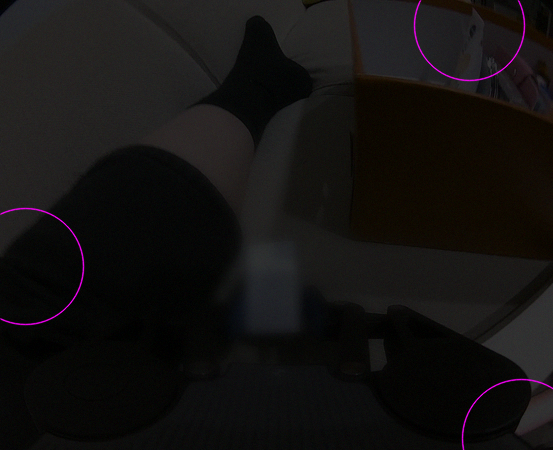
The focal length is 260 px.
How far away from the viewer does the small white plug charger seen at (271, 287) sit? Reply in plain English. Roughly 0.133 m.
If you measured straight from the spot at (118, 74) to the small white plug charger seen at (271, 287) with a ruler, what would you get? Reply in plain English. roughly 0.237 m
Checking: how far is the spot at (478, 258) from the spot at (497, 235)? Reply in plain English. I'd say 0.027 m.
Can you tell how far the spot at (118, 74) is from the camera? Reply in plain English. 0.177 m from the camera.
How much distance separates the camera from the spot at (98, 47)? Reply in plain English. It's roughly 0.155 m from the lens.
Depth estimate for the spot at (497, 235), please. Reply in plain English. Estimated at 0.125 m.
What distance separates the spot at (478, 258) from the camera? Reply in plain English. 0.146 m from the camera.
